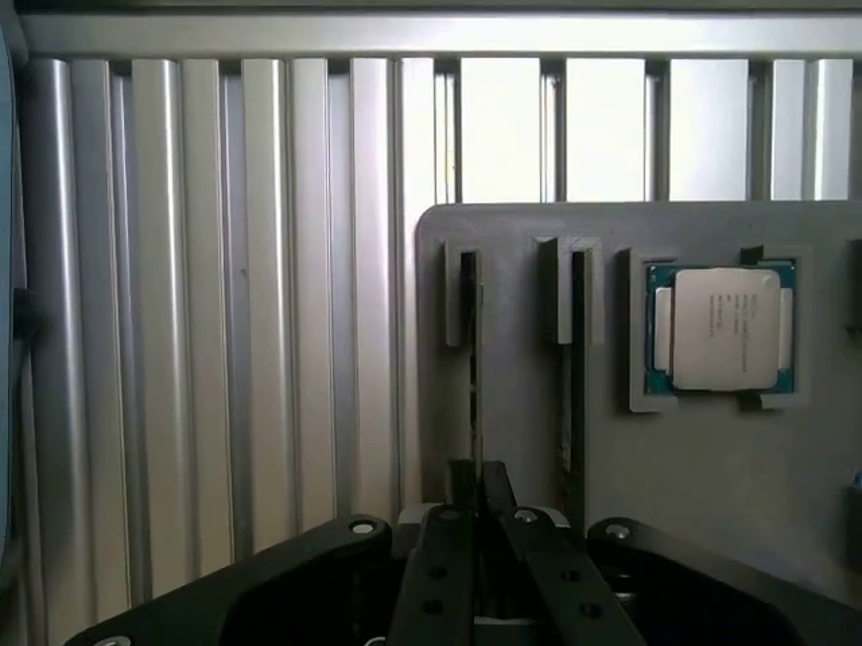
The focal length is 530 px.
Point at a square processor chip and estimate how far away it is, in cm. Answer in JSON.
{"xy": [714, 329], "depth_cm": 17.9}
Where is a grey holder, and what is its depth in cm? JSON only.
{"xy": [540, 232], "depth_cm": 19.1}
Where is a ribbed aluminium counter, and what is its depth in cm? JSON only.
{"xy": [202, 337], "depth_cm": 19.8}
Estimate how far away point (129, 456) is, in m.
0.198
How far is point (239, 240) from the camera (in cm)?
19.8
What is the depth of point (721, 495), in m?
0.196
